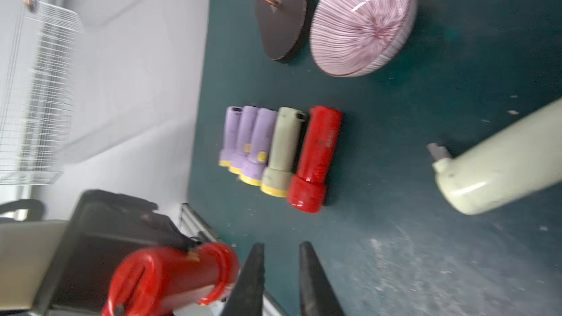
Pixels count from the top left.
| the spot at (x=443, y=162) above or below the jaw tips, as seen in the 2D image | above |
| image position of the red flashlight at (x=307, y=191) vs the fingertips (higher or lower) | higher |
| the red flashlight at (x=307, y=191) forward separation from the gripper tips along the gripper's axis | 6in |
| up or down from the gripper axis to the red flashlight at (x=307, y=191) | down |
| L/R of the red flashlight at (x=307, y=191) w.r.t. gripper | right |
